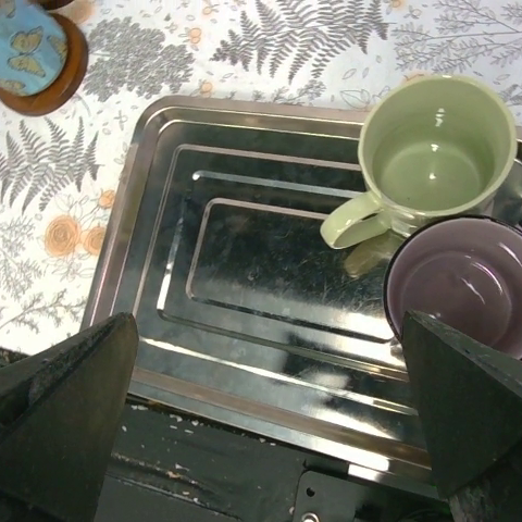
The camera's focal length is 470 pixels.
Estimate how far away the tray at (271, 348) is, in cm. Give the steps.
Physical span ≈ 26.3 cm
Edge pixels: (251, 430), (340, 109)
Apparent span = √((340 - 251)² + (430 - 109)²) = 333 px
Distance from the camera = focal length · physical span / apparent span = 470 · 26.3 / 333 = 37.1 cm
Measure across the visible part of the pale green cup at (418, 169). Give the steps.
Physical span ≈ 8.4 cm
Edge pixels: (359, 145), (492, 200)
Apparent span = √((492 - 359)² + (200 - 145)²) = 144 px
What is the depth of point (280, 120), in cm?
39.5
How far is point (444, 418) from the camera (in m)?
0.115
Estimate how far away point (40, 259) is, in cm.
44.5
